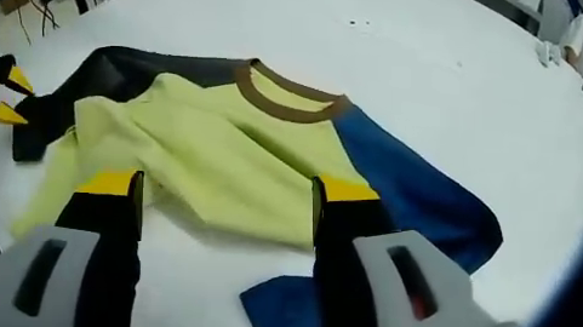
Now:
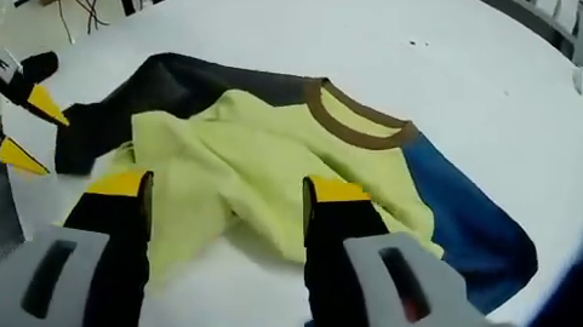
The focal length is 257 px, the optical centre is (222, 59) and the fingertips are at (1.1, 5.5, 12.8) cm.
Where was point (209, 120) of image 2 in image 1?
[142, 102]
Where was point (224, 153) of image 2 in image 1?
[152, 130]
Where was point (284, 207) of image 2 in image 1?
[207, 177]
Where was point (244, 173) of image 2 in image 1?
[169, 147]
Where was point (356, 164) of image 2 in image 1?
[285, 137]
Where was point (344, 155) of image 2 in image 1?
[273, 129]
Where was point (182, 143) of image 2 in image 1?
[115, 122]
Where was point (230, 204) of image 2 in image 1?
[155, 176]
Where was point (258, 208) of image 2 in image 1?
[181, 179]
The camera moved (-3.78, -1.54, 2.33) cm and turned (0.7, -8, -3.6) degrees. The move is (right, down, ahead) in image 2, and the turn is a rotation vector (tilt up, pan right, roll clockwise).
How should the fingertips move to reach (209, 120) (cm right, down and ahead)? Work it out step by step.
In image 1: (142, 102)
Lens distortion: too large to triangulate
Depth ≈ 25.6 cm
Right of the camera = (x - centre x) · depth / focal length = (209 - 222) · 25.6 / 257 = -1.3 cm
Down from the camera = (y - centre y) · depth / focal length = (120 - 59) · 25.6 / 257 = 6.1 cm
From the fingertips = (right, down, depth) - fingertips = (-1.3, 6.1, 25.6) - (1.1, 5.5, 12.8) = (-2.4, 0.6, 12.8) cm
Between the fingers? no
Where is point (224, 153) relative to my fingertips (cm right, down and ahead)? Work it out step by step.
In image 1: (152, 130)
Lens distortion: too large to triangulate
Depth ≈ 20.4 cm
Right of the camera ≈ 0.2 cm
Down from the camera ≈ 7.8 cm
From the fingertips = (right, down, depth) - fingertips = (0.2, 7.8, 20.4) - (1.1, 5.5, 12.8) = (-0.9, 2.3, 7.6) cm
Between the fingers? no
